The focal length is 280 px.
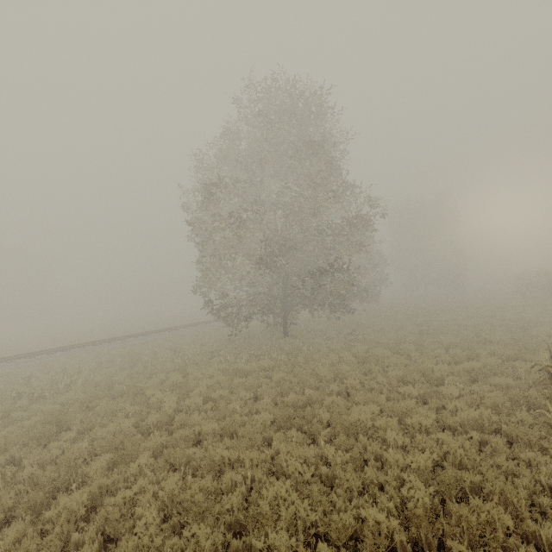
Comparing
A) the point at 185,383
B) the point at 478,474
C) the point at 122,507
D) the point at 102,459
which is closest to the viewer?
the point at 122,507

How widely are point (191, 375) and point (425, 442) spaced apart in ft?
31.4

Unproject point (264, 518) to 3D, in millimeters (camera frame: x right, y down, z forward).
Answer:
(-187, 3907, 4441)

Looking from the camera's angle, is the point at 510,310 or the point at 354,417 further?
the point at 510,310

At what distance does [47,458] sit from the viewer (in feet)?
24.1

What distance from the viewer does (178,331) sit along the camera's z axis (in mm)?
28797

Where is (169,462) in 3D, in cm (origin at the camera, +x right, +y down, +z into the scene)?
(-258, 452, 668)

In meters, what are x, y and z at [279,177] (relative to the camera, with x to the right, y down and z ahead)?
(0.20, -6.46, 18.05)

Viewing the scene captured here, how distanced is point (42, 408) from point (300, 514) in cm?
1144

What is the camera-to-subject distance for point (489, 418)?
23.3 feet

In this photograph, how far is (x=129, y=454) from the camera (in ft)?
23.5

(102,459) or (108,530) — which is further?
(102,459)

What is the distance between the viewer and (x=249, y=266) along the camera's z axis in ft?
58.6

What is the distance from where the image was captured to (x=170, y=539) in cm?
457

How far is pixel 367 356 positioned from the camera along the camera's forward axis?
1419cm

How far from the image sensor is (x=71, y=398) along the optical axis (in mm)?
11422

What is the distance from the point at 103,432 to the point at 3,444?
94.9 inches

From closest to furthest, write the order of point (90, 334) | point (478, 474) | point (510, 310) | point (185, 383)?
point (478, 474)
point (185, 383)
point (510, 310)
point (90, 334)

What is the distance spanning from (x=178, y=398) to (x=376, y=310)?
27.3 metres

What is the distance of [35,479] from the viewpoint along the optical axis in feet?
19.7

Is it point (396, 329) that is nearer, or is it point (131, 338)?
point (396, 329)

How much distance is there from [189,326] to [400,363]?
78.1 feet
